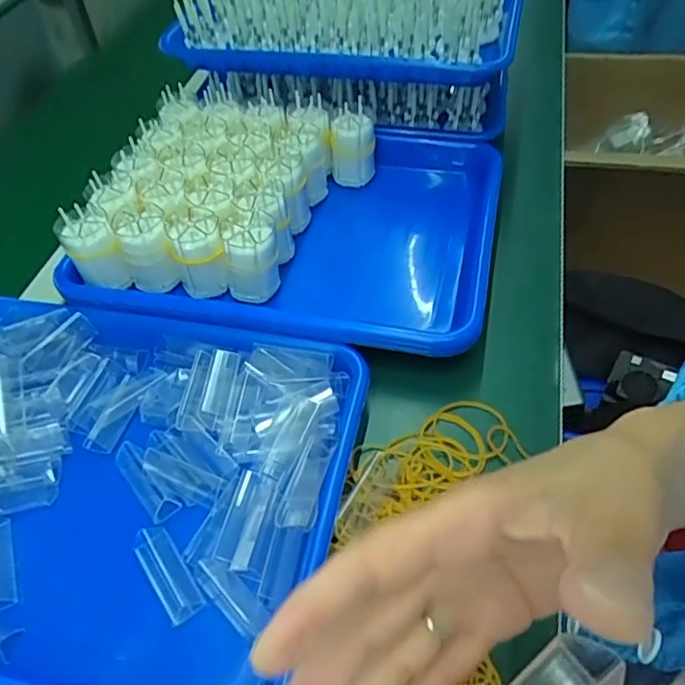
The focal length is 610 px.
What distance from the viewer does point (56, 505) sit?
376mm

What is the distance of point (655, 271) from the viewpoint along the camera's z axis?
116.1cm

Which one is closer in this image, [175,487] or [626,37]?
[175,487]

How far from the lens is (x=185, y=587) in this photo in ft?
1.11

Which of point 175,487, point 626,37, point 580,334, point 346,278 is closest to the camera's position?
point 175,487

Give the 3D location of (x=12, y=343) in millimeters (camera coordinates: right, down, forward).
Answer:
(-235, 1, 433)

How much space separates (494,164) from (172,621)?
1.463 ft

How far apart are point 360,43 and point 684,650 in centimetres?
53.5

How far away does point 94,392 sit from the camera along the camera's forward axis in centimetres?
43.1

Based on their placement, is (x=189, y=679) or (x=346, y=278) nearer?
(x=189, y=679)

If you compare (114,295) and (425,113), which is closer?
(114,295)

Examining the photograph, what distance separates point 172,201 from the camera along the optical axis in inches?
18.58

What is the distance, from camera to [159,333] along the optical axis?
44.1 centimetres

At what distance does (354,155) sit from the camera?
1.773 ft

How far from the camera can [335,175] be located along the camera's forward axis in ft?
1.84

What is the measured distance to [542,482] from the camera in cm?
20.7

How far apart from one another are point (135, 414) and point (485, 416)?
23.8 cm

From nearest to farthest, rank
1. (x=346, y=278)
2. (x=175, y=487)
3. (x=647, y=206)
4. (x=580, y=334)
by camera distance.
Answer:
1. (x=175, y=487)
2. (x=346, y=278)
3. (x=580, y=334)
4. (x=647, y=206)

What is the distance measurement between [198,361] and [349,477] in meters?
0.13

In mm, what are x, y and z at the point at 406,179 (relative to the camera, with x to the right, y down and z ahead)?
(61, -155, 581)

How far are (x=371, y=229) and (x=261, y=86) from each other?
20.9 cm

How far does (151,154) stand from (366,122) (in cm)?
18.4

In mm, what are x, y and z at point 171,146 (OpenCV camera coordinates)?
(-144, -165, 512)
